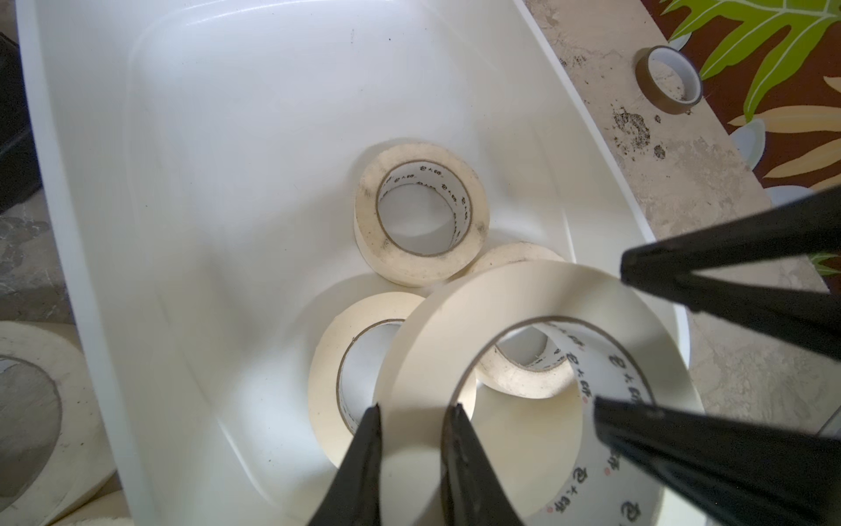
Question: To slide the smooth white plastic tub located at <214, 115> to the nearest side edge of the photo, which way should it move, right or left?
(A) right
(B) left
Answer: (B) left

Question: Suppose the smooth white plastic tub located at <214, 115> gets bumped leftward in the photo. Does that move it toward the centre?
(A) yes
(B) no
Answer: (B) no

